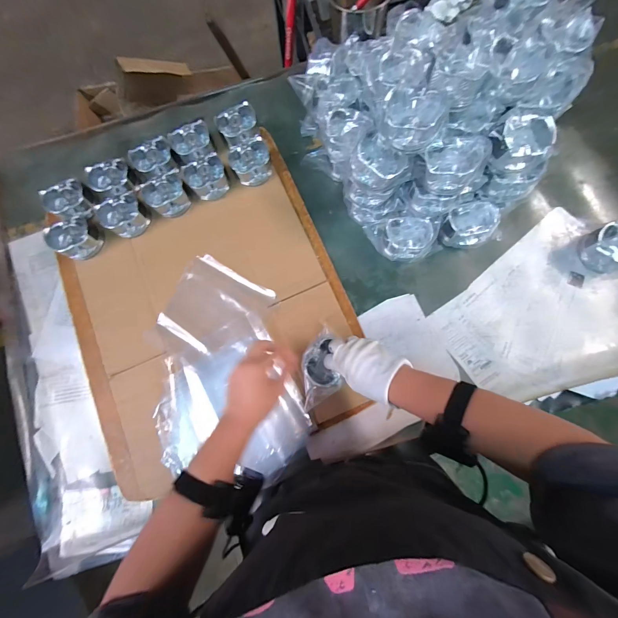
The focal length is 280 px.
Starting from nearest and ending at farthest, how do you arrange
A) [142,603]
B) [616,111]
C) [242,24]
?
1. [142,603]
2. [616,111]
3. [242,24]

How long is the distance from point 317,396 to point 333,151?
1.458 ft

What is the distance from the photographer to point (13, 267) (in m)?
0.582

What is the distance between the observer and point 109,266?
57.0 centimetres

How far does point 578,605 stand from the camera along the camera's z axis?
14.6 centimetres

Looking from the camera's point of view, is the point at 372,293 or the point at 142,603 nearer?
the point at 142,603

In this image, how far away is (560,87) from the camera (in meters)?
0.445

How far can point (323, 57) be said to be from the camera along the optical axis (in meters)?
0.565

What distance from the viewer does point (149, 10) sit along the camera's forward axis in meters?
1.412

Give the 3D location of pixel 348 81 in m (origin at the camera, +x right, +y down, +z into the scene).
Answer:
(0.074, -0.424, 0.530)

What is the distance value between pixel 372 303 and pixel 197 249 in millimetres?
370

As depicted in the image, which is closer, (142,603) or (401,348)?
(142,603)

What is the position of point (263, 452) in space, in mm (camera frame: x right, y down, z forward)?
(-78, 246, 487)

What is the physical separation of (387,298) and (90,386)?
0.585 m

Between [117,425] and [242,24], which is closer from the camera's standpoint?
[117,425]

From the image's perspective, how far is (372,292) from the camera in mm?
552

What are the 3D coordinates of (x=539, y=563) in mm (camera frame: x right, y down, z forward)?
(133, 147, 164)

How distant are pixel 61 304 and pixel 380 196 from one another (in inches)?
25.92

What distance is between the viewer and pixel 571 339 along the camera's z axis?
1.666 ft

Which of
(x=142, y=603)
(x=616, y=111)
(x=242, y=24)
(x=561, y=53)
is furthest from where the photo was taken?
(x=242, y=24)

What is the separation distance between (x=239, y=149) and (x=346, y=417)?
54.9 cm

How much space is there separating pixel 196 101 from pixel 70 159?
0.964ft

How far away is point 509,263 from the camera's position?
1.788 ft
